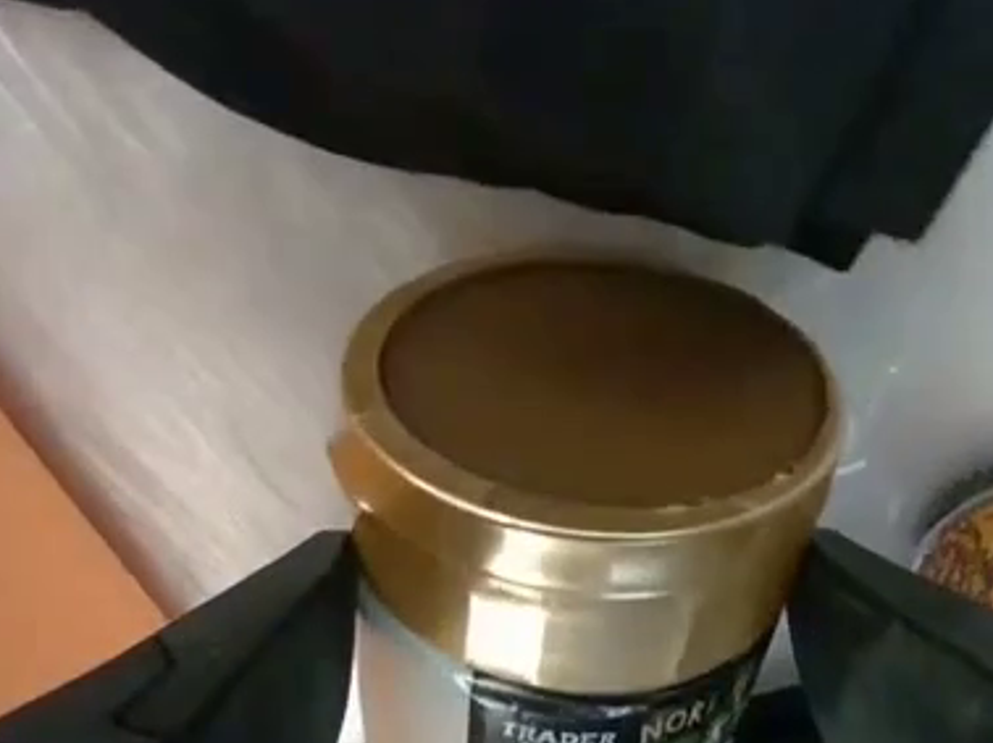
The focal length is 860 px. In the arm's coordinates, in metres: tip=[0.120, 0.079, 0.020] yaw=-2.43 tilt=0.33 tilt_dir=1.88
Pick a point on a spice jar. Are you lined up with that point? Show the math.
Spice jar: pixel (584, 471)
Spot straight below the gripper: (583, 573)
Offset right in the image ≈ 0.000 m
Offset up in the image ≈ 0.025 m
Image right, in the arm's axes = (cos(yaw), sin(yaw)) = (cos(-2.43), sin(-2.43)) = (-0.757, -0.653)
Image up, in the arm's axes = (-sin(yaw), cos(yaw)) = (0.653, -0.757)
Move = offset right × image right + offset up × image up = 0.000 × (-0.757, -0.653) + 0.025 × (0.653, -0.757) = (0.016, -0.019) m
Goal = tip + move = (0.120, 0.079) + (0.016, -0.019) = (0.136, 0.060) m
Length of the move = √(0.016² + (-0.019)²) = 0.025 m
Lined up (within 0.02 m)? 0.025 ≥ 0.02, so no
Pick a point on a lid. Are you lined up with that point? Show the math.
Lid: pixel (566, 602)
Spot straight below the gripper: (583, 573)
Offset right in the image ≈ -0.001 m
Offset up in the image ≈ 0.017 m, ignoring height (the point only appears below the landing spot because of the viewpoint)
Image right, in the arm's axes = (cos(yaw), sin(yaw)) = (cos(-2.43), sin(-2.43)) = (-0.757, -0.653)
Image up, in the arm's axes = (-sin(yaw), cos(yaw)) = (0.653, -0.757)
Move = offset right × image right + offset up × image up = -0.001 × (-0.757, -0.653) + 0.017 × (0.653, -0.757) = (0.012, -0.012) m
Goal = tip + move = (0.120, 0.079) + (0.012, -0.012) = (0.132, 0.067) m
Length of the move = √(0.012² + (-0.012)²) = 0.017 m
Lined up (within 0.02 m)? 0.017 < 0.02, so yes
